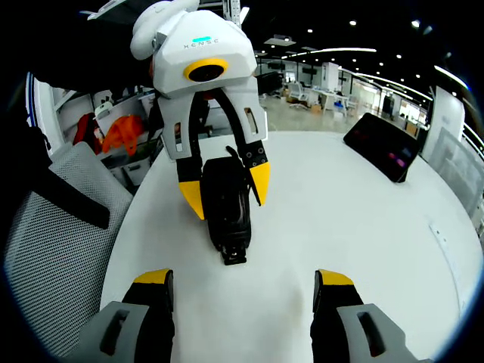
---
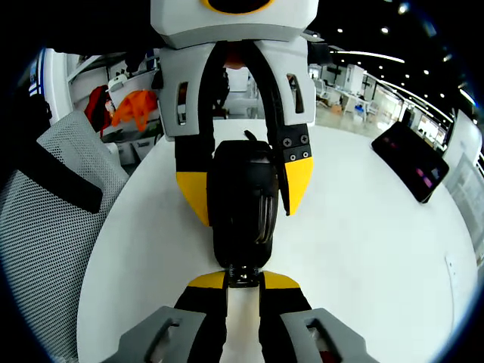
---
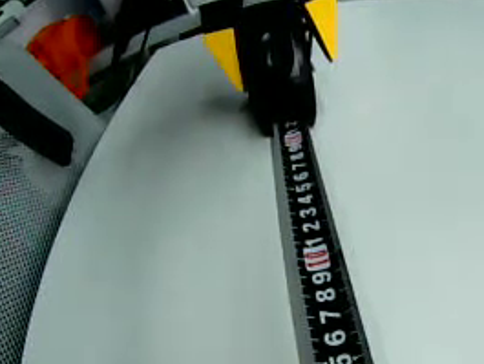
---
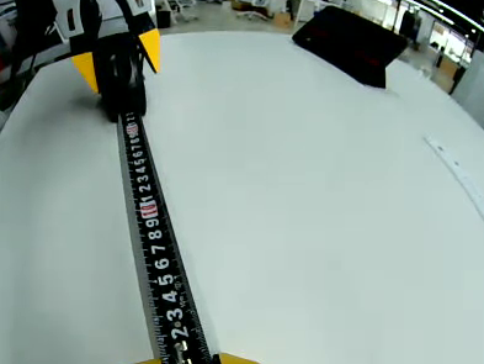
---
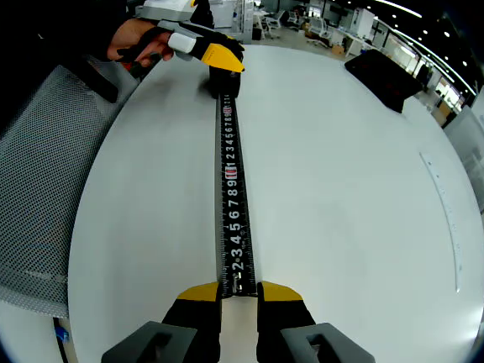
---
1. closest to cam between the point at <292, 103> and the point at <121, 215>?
the point at <121, 215>
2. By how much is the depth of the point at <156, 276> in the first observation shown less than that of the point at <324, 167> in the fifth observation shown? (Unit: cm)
10.2 cm
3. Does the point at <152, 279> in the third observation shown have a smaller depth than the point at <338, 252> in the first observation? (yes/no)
no
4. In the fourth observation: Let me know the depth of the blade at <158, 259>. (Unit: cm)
about 14.0 cm
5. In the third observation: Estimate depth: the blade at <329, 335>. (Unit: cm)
about 13.8 cm
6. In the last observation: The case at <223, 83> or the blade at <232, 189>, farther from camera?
the case
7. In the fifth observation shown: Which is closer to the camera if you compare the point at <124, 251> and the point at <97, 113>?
the point at <124, 251>
